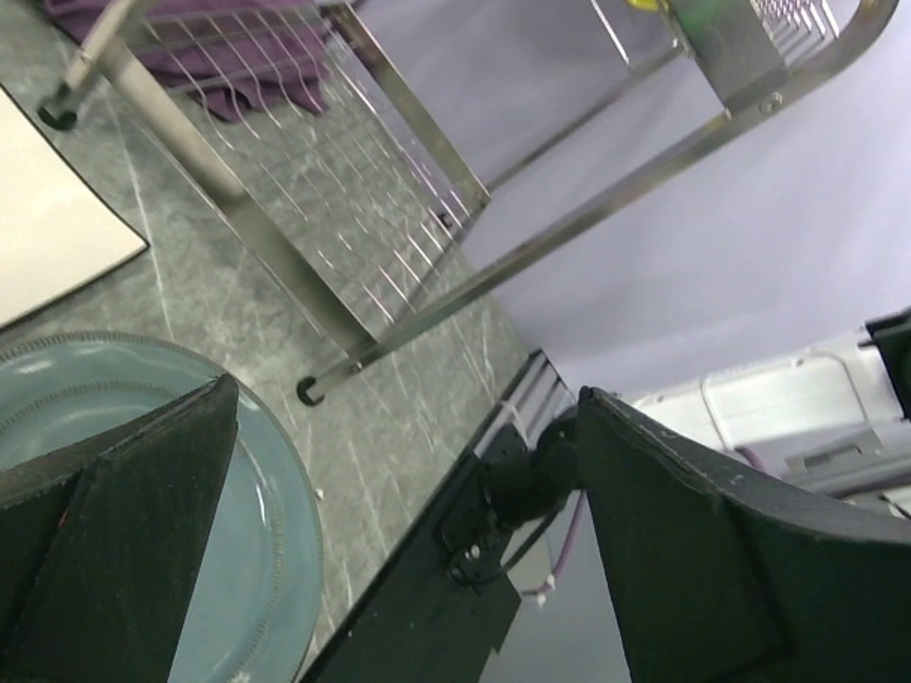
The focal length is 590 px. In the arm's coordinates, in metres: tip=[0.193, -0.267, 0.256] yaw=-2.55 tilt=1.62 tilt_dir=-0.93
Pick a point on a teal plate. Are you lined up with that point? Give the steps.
Teal plate: at (29, 401)
Where the gripper would land if it went straight down: (36, 606)
Gap right in the image ≈ -0.050 m
Gap up in the image ≈ 0.074 m
Image right, in the arm's axes = (cos(yaw), sin(yaw)) = (cos(-2.55), sin(-2.55)) = (-0.830, -0.558)
Image up, in the arm's axes = (-sin(yaw), cos(yaw)) = (0.558, -0.830)
Move = gap right · image right + gap up · image up = -0.050 · (-0.830, -0.558) + 0.074 · (0.558, -0.830) = (0.083, -0.034) m
New position = tip + move = (0.193, -0.267) + (0.083, -0.034) = (0.276, -0.301) m
Distance to move = √(0.083² + (-0.034)²) = 0.090 m
Lined up (within 0.02 m)? 0.090 ≥ 0.02, so no
